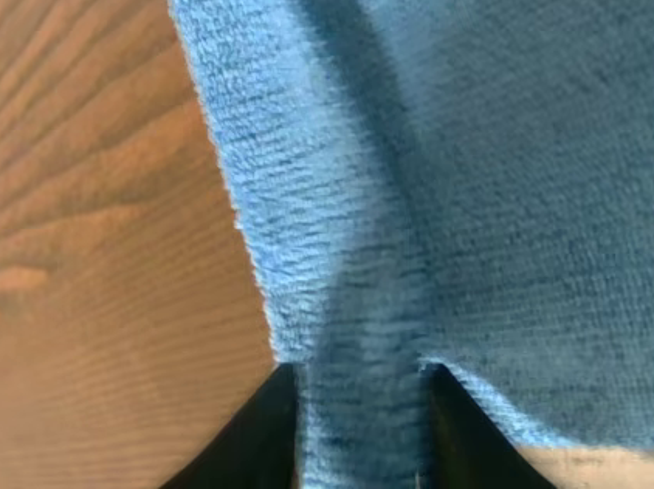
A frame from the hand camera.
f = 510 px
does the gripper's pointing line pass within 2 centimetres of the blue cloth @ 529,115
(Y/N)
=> N
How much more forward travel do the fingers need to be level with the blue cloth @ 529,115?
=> 1.5 centimetres
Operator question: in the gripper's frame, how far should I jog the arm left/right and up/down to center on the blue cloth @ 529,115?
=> 3.0 centimetres right, then 4.9 centimetres up
